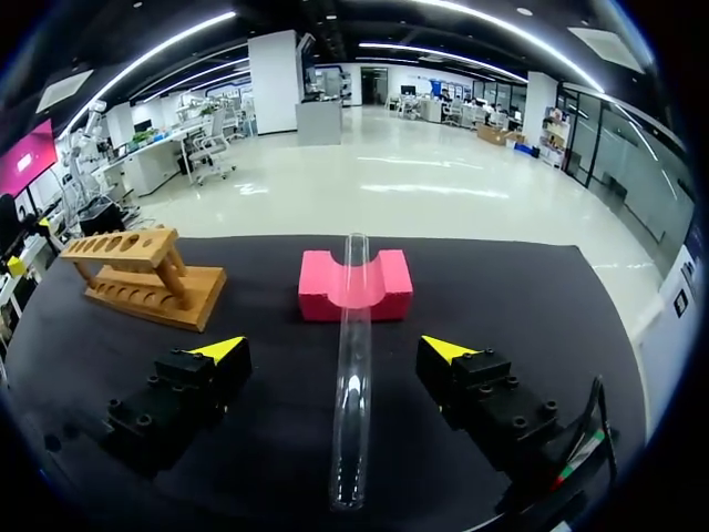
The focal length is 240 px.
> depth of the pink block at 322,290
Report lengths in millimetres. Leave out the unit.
159
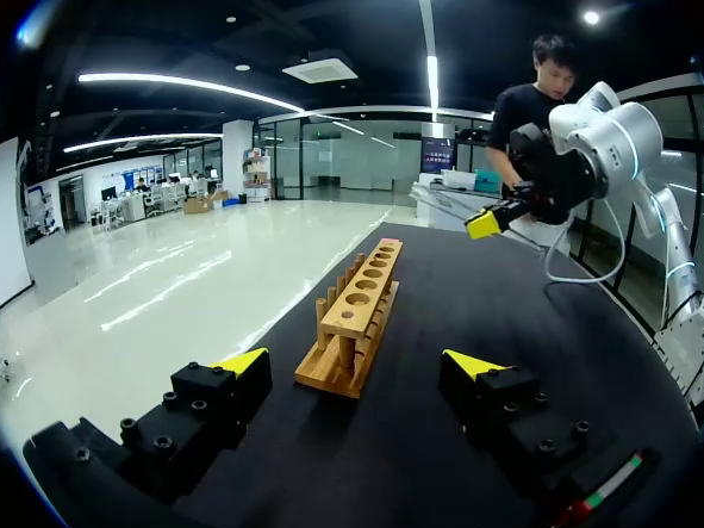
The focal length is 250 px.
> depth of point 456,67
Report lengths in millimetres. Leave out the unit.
2769
